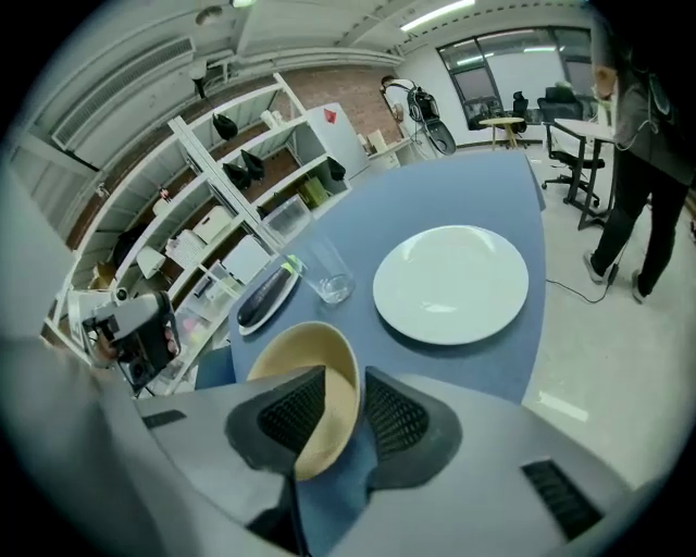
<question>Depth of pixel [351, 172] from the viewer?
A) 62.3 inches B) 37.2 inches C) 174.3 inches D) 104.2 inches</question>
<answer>A)</answer>
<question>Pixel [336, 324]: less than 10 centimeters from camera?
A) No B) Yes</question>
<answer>A)</answer>
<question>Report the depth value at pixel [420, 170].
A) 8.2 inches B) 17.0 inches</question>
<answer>B)</answer>
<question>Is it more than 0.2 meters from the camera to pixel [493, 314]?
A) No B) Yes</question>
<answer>A)</answer>
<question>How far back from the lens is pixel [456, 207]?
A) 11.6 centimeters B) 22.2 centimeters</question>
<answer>B)</answer>
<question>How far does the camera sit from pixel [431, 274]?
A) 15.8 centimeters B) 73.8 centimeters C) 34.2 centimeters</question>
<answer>A)</answer>
